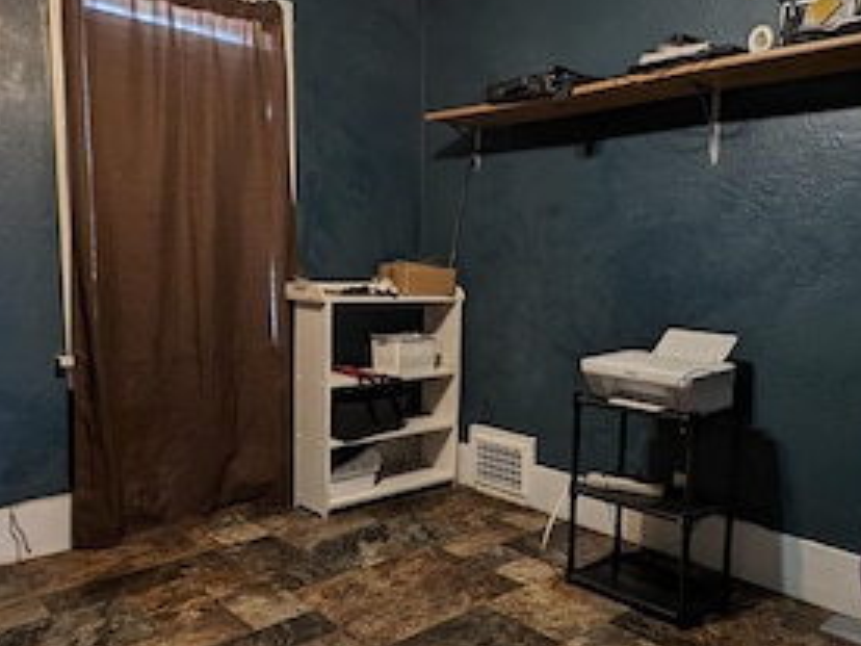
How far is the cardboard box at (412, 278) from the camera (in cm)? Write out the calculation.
Opposite edges: (377, 276), (457, 281)
Real size ≈ 37.4 cm
Size in the image = √((457 − 377)² + (281 − 276)²) = 80 px
Focal length ≈ 710 px
Depth = focal length × real size ÷ size in the image = 710 × 37.4 ÷ 80 = 331.9 cm
